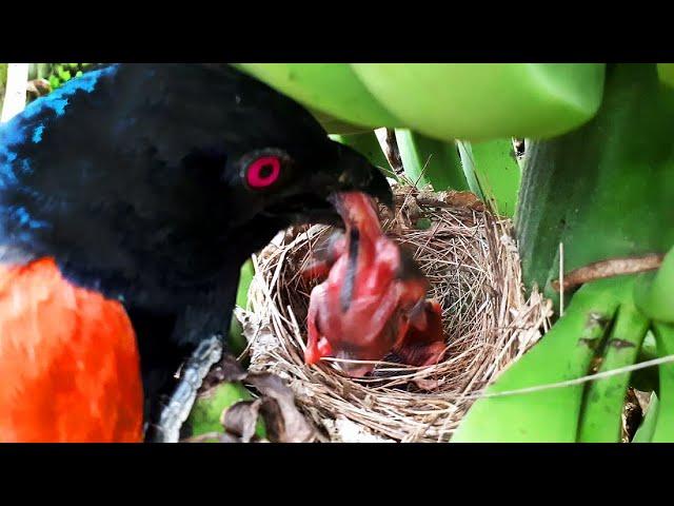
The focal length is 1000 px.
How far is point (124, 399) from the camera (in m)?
0.236
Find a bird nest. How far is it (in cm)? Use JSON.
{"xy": [468, 322], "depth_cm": 36.1}
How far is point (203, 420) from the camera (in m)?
0.249
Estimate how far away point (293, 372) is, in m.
0.328
